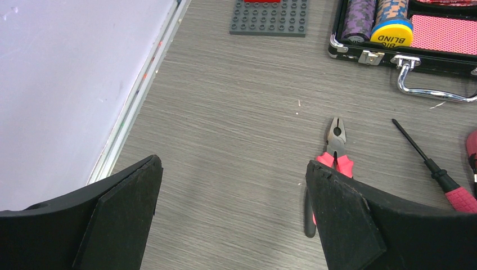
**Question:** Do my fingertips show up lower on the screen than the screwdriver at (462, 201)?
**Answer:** No.

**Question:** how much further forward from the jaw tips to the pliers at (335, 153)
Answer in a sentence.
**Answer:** The approach-axis offset between the TCP and the pliers at (335, 153) is 10.3 cm.

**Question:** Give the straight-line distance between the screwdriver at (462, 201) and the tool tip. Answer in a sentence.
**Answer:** Measured at the fingertips, my distance to the screwdriver at (462, 201) is 29.0 cm.

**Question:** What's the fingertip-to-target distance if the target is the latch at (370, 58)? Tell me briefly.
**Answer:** Distance from the fingertips to the latch at (370, 58): 29.4 cm.

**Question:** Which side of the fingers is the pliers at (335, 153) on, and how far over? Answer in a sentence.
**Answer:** For the fingers to line up with the pliers at (335, 153), the hand should shift 13.0 cm to the right.

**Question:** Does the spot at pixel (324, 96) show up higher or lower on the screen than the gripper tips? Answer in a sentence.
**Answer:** In the image, the spot at pixel (324, 96) appears higher than the gripper tips.

